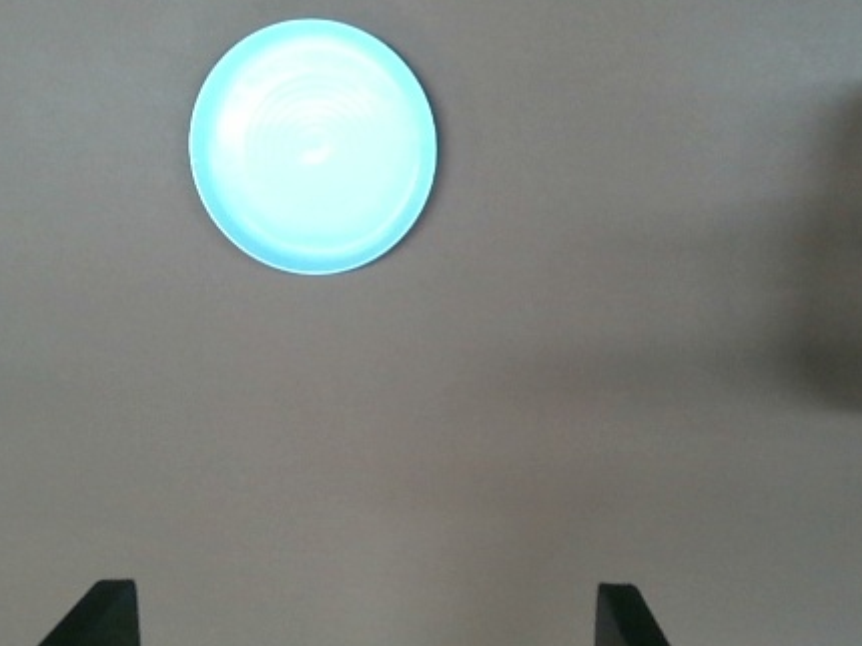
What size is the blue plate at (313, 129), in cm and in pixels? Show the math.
Physical span ≈ 18.4 cm
Edge pixels: (313, 21), (313, 273)
Apparent span = 273 - 21 = 252 px
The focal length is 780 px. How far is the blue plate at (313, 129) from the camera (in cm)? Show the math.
Depth = focal length × physical span / apparent span = 780 × 18.4 / 252 = 57.0 cm
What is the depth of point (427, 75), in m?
0.575
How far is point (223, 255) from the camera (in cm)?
61.3
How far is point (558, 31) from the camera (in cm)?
56.3
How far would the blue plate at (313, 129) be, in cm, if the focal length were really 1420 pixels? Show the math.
Depth = focal length × physical span / apparent span = 1420 × 18.4 / 252 = 103.7 cm
